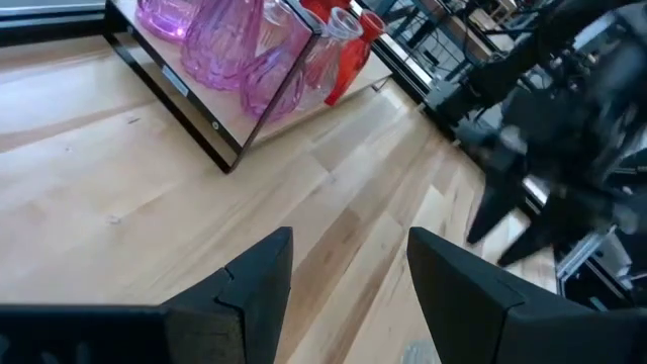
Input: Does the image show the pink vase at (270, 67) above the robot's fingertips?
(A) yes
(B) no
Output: A
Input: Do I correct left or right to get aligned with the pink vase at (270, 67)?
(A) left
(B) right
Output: A
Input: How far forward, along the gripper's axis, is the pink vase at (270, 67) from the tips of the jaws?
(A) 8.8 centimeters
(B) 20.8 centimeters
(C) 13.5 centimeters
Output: B
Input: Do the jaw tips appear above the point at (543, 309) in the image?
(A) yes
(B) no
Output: A
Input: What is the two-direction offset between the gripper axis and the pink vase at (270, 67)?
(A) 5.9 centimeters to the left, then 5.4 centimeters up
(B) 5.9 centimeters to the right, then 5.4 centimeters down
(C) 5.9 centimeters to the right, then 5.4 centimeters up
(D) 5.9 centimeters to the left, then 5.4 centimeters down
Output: A
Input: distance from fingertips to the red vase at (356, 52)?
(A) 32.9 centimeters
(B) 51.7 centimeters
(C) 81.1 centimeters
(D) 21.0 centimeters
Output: A
